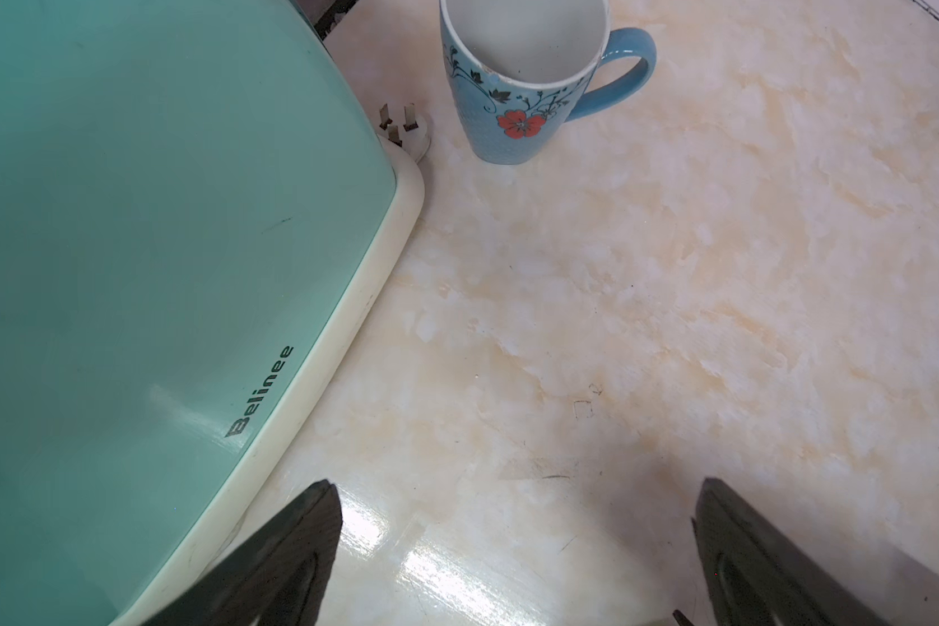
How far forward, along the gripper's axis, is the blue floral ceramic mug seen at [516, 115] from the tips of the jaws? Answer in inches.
5.6 inches.
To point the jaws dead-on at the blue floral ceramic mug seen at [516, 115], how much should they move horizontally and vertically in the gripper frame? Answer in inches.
Right: 0.1 inches / up: 3.0 inches.
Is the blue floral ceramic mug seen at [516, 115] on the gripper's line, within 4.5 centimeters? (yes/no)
No.
